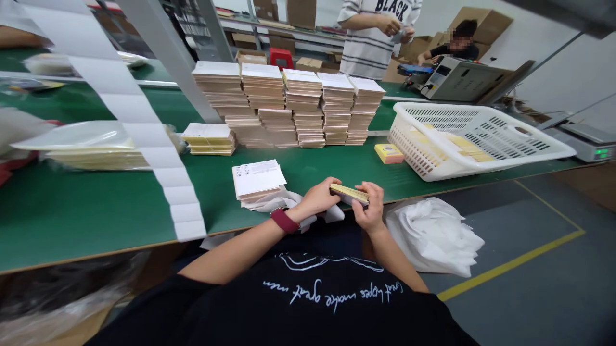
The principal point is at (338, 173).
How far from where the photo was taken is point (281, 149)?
0.473 m

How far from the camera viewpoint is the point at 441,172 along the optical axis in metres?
0.419

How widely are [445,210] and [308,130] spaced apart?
0.514 metres

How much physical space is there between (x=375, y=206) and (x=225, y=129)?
0.437 m

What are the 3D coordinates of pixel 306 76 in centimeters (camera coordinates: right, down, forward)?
(-7.1, -28.4, 33.5)

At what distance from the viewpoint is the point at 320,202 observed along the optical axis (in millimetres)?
286

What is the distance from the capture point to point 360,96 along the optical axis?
0.358m

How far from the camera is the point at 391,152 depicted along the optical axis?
512 mm

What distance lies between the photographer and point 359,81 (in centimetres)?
36.9

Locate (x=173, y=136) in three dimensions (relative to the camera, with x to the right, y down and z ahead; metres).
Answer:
(-0.399, -0.116, 0.365)

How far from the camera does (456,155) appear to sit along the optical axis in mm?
346

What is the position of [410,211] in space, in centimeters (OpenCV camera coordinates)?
(21.6, 15.6, 45.1)

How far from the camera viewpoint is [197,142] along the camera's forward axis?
0.360 metres

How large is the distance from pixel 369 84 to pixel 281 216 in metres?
0.441

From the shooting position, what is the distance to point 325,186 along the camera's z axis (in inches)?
12.57

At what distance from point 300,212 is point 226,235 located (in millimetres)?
242
